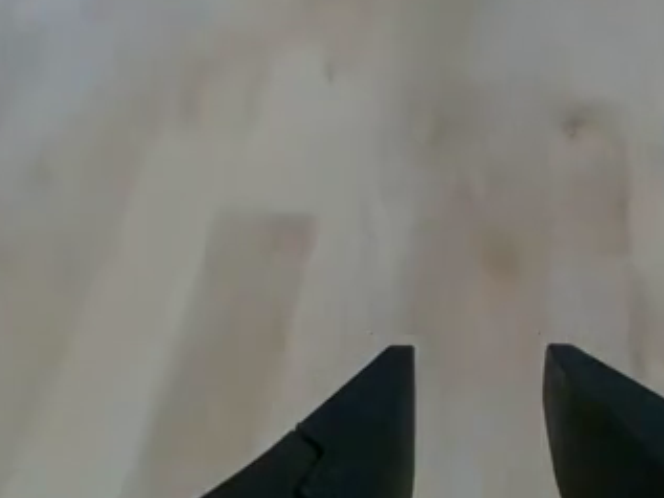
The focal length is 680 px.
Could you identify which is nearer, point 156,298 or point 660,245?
point 660,245

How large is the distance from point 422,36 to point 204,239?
0.16 m

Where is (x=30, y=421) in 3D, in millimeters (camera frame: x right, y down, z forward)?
(-119, 69, 285)

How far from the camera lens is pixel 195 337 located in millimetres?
291

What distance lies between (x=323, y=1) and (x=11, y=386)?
25.5 cm

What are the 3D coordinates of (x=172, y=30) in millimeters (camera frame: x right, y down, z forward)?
(-89, -125, 399)

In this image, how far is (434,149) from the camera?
0.32 meters

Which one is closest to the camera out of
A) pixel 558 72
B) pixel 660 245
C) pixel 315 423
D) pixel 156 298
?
pixel 315 423

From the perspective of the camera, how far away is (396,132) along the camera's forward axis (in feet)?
1.09

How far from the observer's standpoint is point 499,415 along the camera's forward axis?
250 mm

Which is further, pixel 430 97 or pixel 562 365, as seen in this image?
pixel 430 97

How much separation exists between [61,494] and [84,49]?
0.25 m

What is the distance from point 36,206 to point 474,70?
0.23 metres

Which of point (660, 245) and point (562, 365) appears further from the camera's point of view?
point (660, 245)

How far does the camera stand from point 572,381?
0.284 feet

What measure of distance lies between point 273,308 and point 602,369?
210 mm

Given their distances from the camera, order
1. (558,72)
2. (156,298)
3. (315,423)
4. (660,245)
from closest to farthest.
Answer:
1. (315,423)
2. (660,245)
3. (156,298)
4. (558,72)

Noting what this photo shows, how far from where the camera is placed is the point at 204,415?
27.2 centimetres

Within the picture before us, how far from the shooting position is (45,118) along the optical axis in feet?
1.24

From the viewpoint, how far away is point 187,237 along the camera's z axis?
0.32 meters

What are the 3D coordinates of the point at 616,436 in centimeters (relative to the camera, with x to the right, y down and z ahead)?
(3.2, 2.1, 7.2)

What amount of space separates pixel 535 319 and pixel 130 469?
0.17 metres

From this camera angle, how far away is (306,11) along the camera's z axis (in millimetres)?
389
